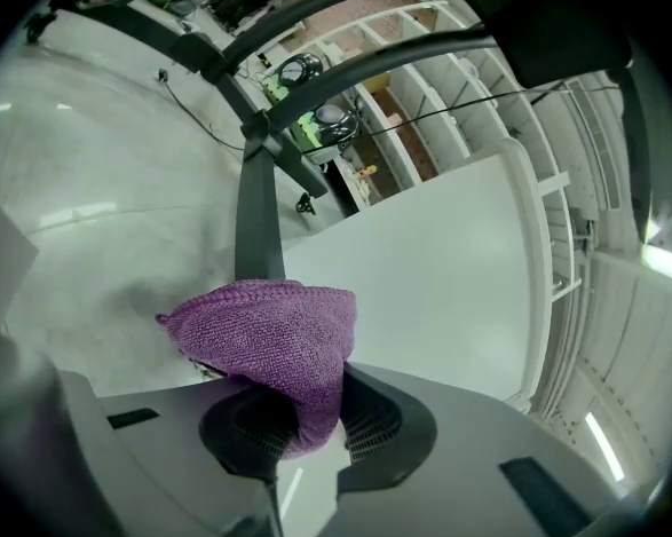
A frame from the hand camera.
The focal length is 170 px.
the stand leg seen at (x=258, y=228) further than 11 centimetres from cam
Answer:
Yes.
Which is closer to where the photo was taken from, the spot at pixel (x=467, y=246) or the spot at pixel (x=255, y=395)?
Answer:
The spot at pixel (x=255, y=395).
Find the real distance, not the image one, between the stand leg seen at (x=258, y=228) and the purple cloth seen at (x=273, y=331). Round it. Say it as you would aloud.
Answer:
Fourteen centimetres.
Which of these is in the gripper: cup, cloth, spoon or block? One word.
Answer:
Cloth
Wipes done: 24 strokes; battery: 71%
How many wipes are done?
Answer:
24 strokes have been done.
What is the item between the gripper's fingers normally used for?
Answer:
Wiping and cleaning surfaces.
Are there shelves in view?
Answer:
Yes, white ones.
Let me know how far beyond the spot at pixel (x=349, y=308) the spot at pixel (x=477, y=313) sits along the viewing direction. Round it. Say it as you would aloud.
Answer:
Eight centimetres.
